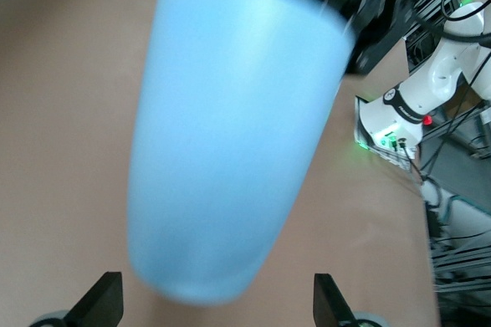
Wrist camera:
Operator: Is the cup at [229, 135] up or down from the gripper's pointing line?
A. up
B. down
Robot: A
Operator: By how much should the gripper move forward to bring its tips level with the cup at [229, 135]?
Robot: 0.4 in.
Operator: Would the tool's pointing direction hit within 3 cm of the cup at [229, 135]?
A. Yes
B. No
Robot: B
